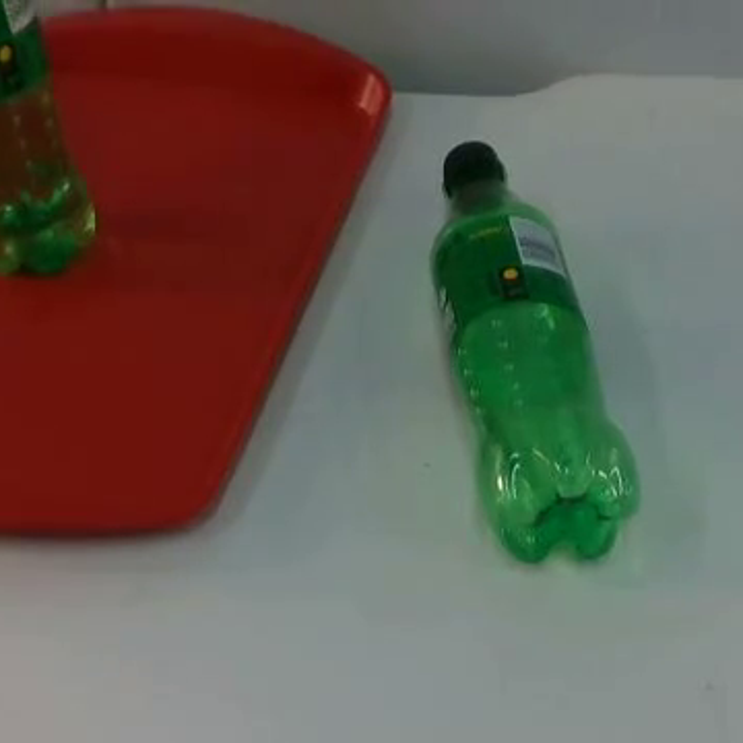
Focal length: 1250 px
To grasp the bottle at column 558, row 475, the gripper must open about 56 millimetres.
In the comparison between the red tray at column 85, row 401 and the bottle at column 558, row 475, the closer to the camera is the bottle.
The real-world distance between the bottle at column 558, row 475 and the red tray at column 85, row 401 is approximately 226 millimetres.
